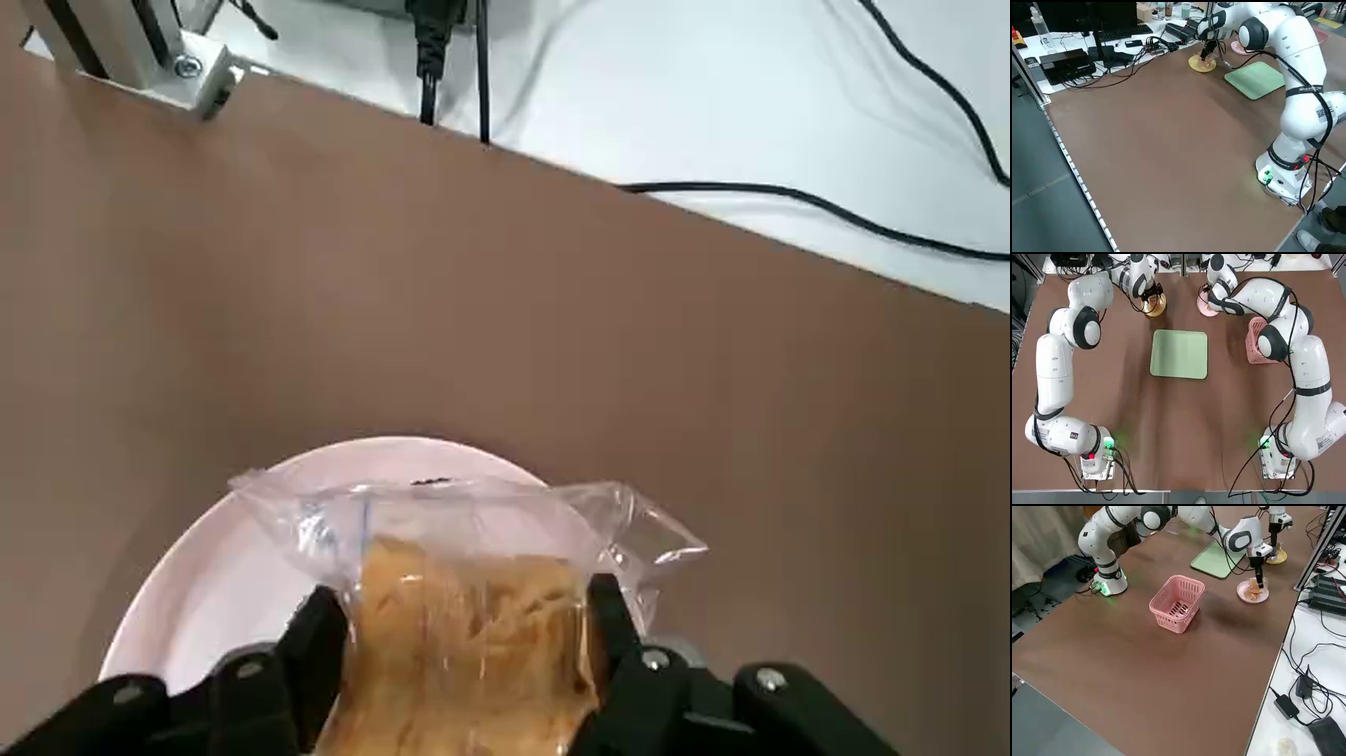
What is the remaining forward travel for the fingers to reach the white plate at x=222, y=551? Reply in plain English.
The white plate at x=222, y=551 lies ahead of the gripper tips, along the gripper axis, by 6.1 cm.
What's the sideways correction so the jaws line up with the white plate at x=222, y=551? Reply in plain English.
The side-to-side move that centers the gripper on the white plate at x=222, y=551 is 9.4 cm to the left.
